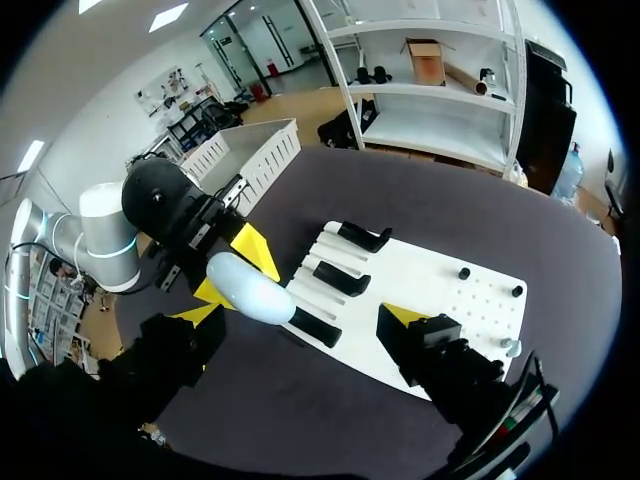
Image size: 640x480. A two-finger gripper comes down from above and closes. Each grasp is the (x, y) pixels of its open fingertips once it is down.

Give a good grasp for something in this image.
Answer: [[334, 300], [352, 268]]

